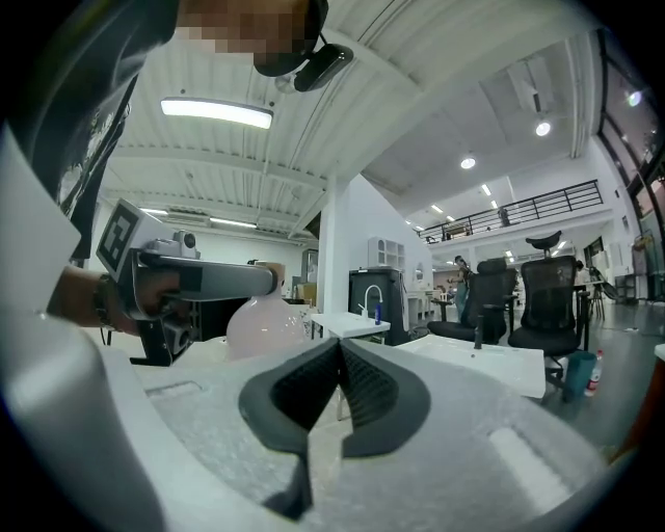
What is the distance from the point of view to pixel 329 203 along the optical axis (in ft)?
7.310

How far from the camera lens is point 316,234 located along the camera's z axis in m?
4.114

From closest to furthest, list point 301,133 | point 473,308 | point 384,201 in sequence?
point 473,308, point 301,133, point 384,201

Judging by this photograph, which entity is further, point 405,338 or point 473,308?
point 405,338

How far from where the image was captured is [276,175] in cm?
217.5

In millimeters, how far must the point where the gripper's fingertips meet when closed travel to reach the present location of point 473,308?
1848

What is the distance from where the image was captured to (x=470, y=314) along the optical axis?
1.260 meters

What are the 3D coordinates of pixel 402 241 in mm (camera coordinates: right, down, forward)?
(1815, -551, 4054)

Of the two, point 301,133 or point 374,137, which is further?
point 301,133

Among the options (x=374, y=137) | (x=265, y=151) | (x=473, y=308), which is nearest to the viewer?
(x=473, y=308)

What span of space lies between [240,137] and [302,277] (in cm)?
319.9

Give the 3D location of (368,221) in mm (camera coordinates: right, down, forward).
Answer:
(755, -922, 3518)

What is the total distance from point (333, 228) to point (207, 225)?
4.436 metres

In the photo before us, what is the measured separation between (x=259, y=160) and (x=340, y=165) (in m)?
1.266

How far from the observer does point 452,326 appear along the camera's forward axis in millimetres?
1175

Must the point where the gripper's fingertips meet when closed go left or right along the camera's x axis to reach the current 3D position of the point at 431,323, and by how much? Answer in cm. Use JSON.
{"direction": "right", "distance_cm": 89.4}

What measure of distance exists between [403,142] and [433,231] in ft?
13.390

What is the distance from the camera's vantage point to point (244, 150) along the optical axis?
1.818m

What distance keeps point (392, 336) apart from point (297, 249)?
4.379m

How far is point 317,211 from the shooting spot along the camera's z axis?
327.2 cm

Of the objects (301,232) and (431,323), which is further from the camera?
(301,232)

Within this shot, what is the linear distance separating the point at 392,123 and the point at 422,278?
4121mm

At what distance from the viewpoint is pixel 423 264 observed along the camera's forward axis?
4.437 m

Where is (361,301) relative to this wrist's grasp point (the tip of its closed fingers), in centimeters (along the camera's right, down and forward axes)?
(32.4, 44.3, 179.9)

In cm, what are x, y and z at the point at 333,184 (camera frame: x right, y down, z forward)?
(-3.7, -115.1, 219.9)

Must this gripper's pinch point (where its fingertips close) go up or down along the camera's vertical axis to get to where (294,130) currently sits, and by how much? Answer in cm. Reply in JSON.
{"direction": "up", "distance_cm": 166.9}

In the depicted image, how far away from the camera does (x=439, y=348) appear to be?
0.750 metres
